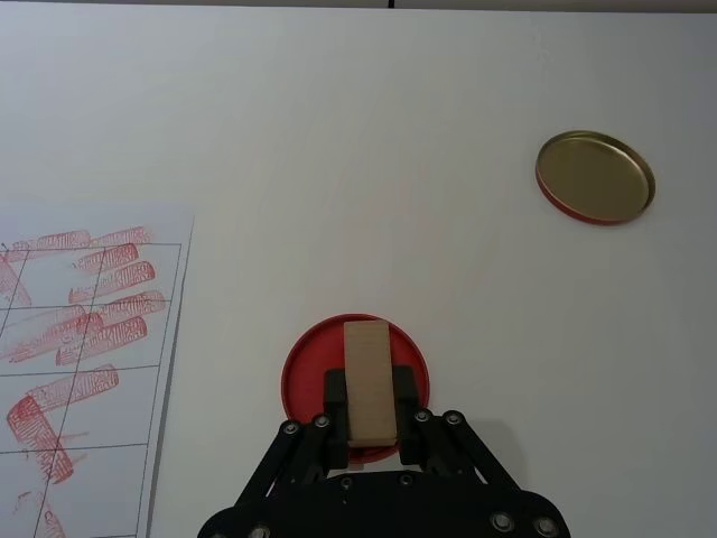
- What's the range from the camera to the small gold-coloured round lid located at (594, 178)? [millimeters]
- 252 millimeters
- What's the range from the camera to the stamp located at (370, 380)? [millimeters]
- 161 millimeters
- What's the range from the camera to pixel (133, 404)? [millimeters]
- 193 millimeters
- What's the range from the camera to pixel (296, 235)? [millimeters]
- 235 millimeters
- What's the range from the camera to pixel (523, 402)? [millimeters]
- 198 millimeters
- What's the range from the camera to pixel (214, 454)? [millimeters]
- 185 millimeters
